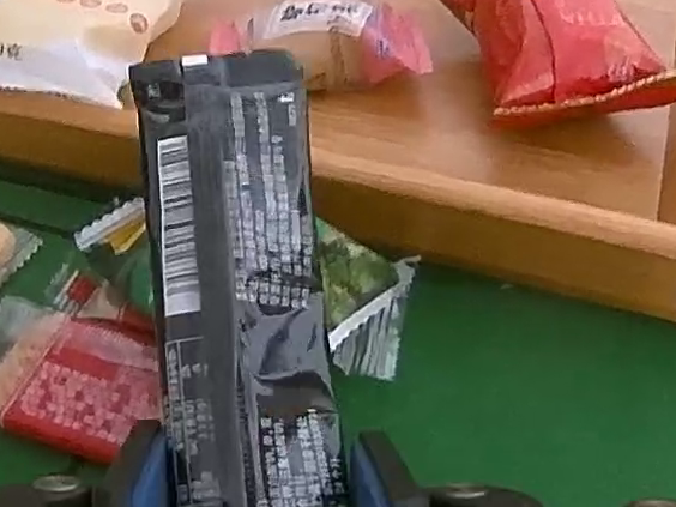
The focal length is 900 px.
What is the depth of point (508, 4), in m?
0.254
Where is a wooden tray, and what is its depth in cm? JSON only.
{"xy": [572, 231], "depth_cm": 20.1}
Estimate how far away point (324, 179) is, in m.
0.225
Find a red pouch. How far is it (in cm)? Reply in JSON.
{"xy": [562, 34], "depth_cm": 23.9}
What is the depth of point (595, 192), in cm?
23.7
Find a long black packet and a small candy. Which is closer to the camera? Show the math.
Long black packet: at (243, 327), depth ≈ 14.5 cm
Small candy: at (332, 41), depth ≈ 26.6 cm
Depths: 14.5 < 26.6
Closer: long black packet
